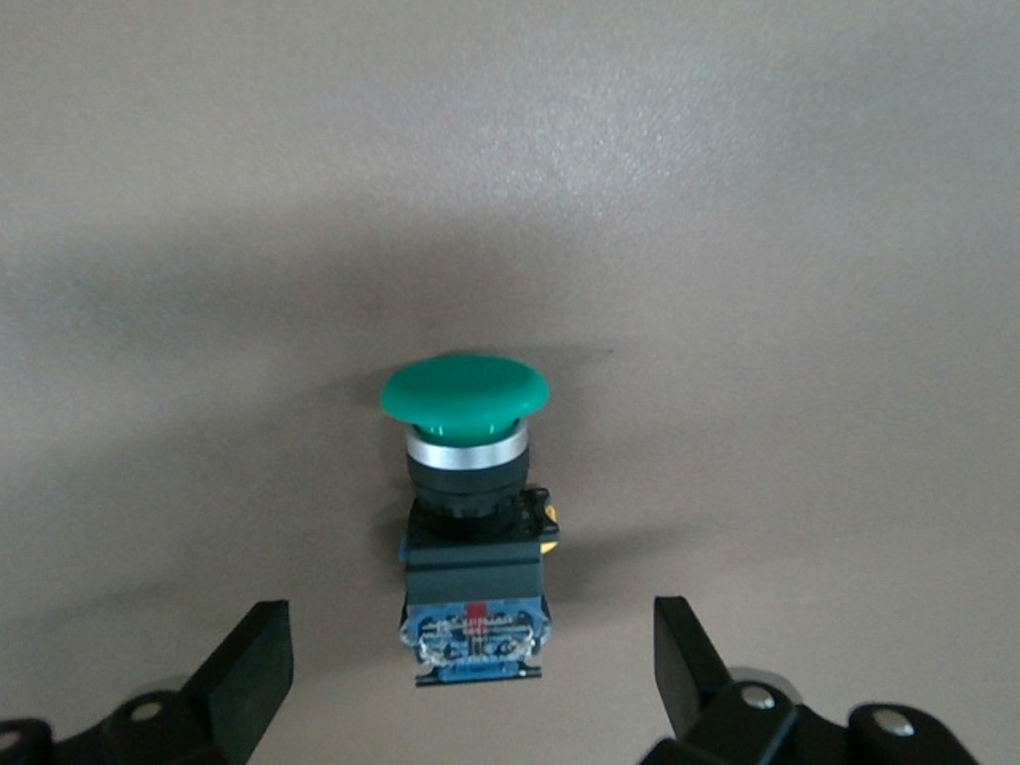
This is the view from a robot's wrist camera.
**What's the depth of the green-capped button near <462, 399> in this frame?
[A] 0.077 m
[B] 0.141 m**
[B]

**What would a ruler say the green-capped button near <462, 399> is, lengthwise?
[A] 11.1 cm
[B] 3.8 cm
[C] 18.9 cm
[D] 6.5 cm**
[B]

